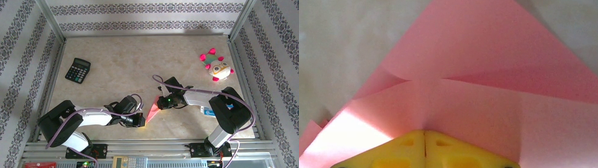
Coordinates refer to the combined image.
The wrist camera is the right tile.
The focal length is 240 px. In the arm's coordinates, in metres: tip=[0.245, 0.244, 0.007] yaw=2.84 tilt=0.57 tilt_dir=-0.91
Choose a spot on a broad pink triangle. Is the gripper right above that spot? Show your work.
Broad pink triangle: pixel (474, 67)
Where the gripper would land: (426, 142)
Offset right in the picture: about 0.018 m
Offset up in the picture: about 0.032 m
Picture right, in the arm's axes = (cos(yaw), sin(yaw)) = (cos(2.84), sin(2.84)) = (-0.955, 0.297)
Picture up, in the arm's axes = (-sin(yaw), cos(yaw)) = (-0.297, -0.955)
Move = offset right * picture right + offset up * picture up = 0.018 * (-0.955, 0.297) + 0.032 * (-0.297, -0.955) = (-0.027, -0.025) m
New position = tip + move = (0.245, 0.244) + (-0.027, -0.025) = (0.218, 0.219) m
Distance to move = sqrt((-0.027)^2 + (-0.025)^2) = 0.037 m
Lined up (within 0.02 m)? 0.037 >= 0.02, so no
